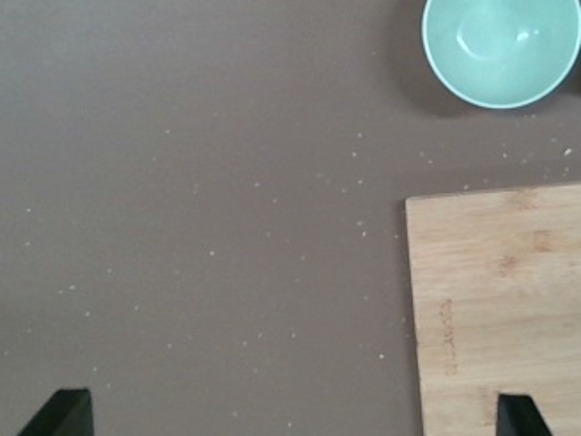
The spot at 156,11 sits 57 centimeters from the camera.
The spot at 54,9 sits 57 centimeters from the camera.
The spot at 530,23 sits 52 centimeters from the camera.
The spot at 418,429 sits 62 centimeters from the camera.
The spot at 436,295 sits 58 centimeters from the camera.
